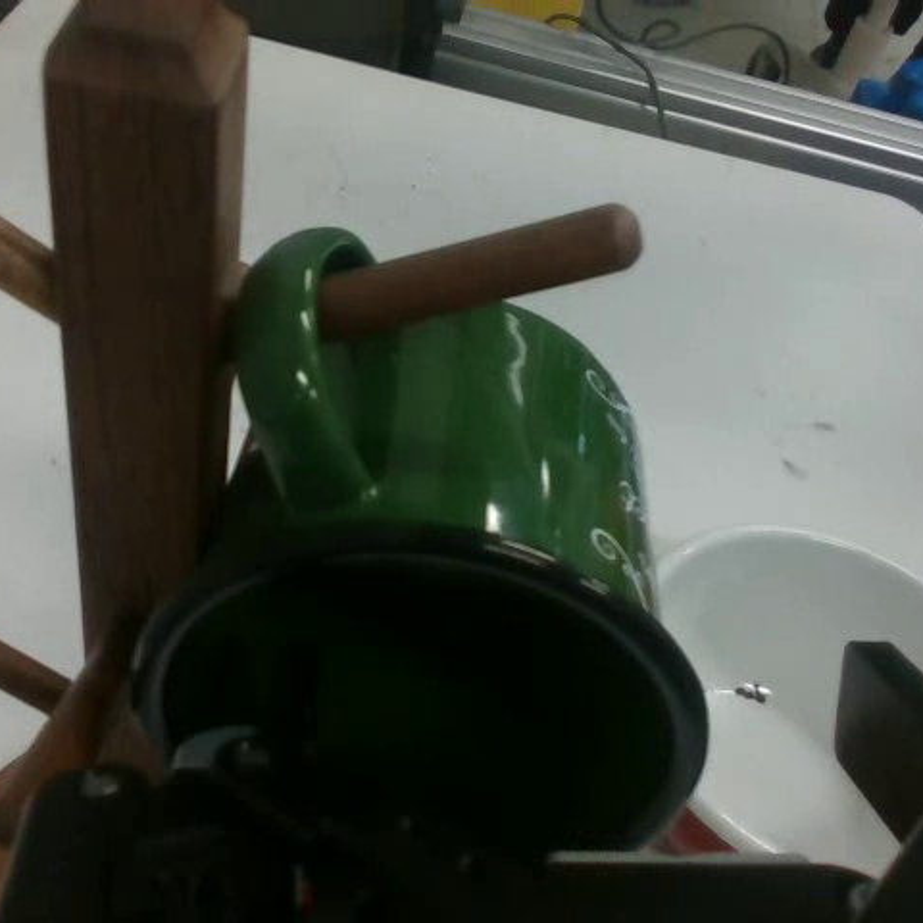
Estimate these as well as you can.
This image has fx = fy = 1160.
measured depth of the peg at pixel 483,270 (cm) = 16
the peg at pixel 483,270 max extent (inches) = 2
